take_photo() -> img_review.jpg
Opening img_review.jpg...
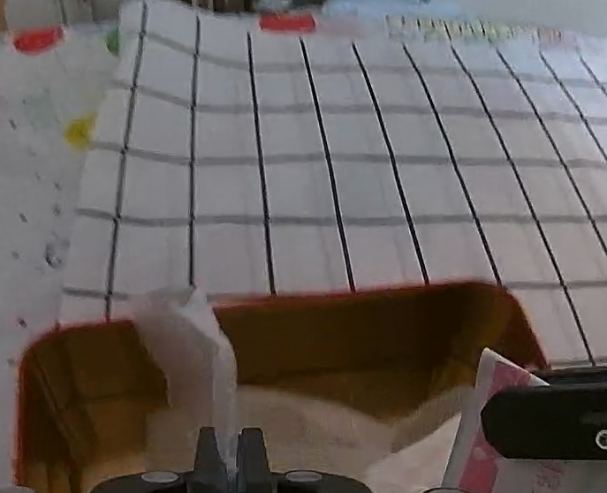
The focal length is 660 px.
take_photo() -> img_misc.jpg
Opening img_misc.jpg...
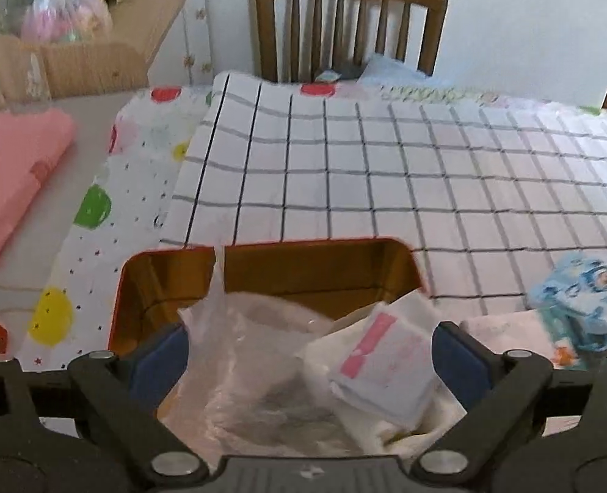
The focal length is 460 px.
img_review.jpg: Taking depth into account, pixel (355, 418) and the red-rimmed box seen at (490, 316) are 6.8 centimetres apart.
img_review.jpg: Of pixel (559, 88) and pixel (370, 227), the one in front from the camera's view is pixel (370, 227).
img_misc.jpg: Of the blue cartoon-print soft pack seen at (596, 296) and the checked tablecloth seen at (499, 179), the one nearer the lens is the blue cartoon-print soft pack.
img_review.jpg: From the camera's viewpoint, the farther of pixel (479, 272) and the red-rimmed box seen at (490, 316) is pixel (479, 272).
